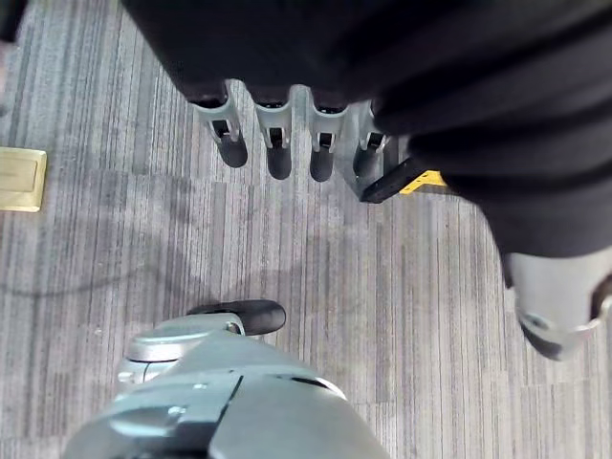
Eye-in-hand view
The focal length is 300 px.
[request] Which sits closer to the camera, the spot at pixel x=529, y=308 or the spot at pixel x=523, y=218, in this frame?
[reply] the spot at pixel x=523, y=218
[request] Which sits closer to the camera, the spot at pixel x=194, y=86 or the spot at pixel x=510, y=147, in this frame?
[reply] the spot at pixel x=510, y=147
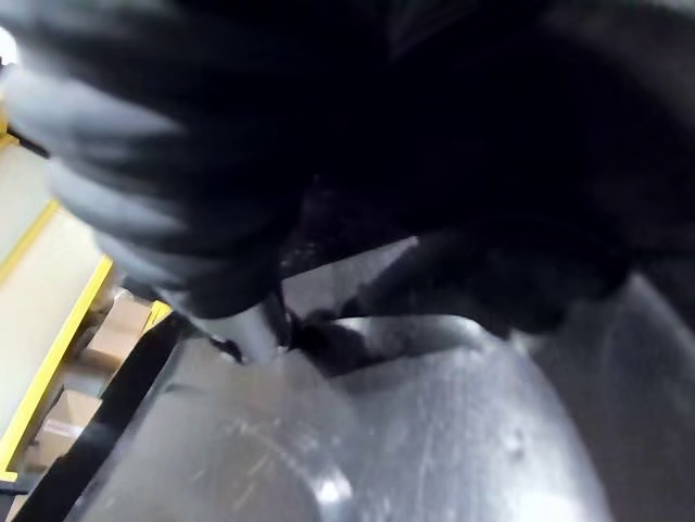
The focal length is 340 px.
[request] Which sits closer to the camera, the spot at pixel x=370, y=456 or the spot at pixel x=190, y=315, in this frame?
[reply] the spot at pixel x=370, y=456
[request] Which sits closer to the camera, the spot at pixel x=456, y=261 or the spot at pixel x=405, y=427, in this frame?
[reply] the spot at pixel x=405, y=427
